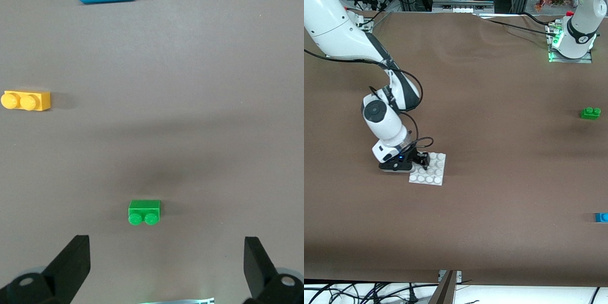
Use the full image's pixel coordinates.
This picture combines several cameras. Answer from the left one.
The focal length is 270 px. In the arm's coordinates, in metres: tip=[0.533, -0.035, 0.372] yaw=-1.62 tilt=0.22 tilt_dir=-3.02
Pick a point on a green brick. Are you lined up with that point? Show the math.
Green brick: pixel (144, 211)
Going straight down, the gripper lands at: (172, 117)
Error right in the picture ≈ -0.063 m
Error up in the picture ≈ -0.188 m
Picture right, in the arm's axes = (cos(yaw), sin(yaw)) = (cos(-1.62), sin(-1.62)) = (-0.049, -0.999)
Picture up, in the arm's axes = (-sin(yaw), cos(yaw)) = (0.999, -0.049)
Move = error right × picture right + error up × picture up = -0.063 × (-0.049, -0.999) + (-0.188) × (0.999, -0.049) = (-0.185, 0.072) m
New position = tip + move = (0.533, -0.035) + (-0.185, 0.072) = (0.348, 0.037) m
Length of the move = √((-0.185)² + 0.072²) = 0.199 m
Lined up (within 0.02 m)? 0.199 ≥ 0.02, so no
